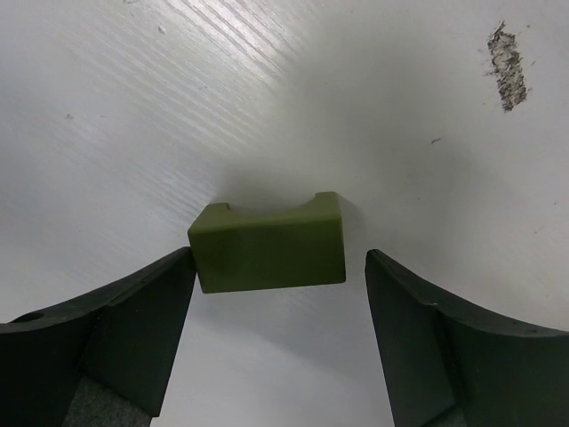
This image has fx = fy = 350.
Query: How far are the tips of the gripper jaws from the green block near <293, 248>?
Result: Approx. 0.018 m
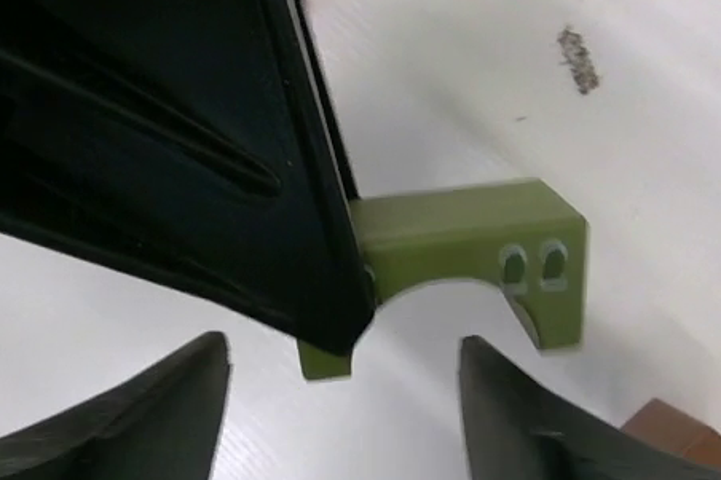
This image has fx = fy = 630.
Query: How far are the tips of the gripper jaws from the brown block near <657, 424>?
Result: Approx. 0.163 m
